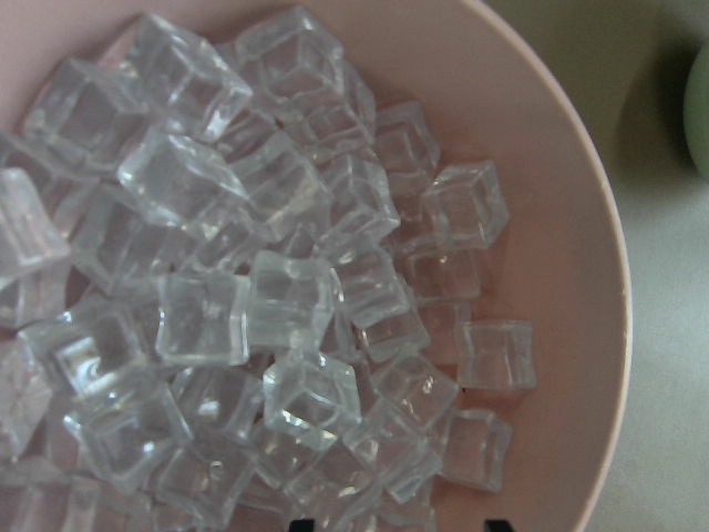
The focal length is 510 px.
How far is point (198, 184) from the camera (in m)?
0.137
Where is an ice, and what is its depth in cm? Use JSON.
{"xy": [495, 360], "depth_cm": 18.5}
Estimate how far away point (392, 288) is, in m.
0.173
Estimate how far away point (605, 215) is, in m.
0.159
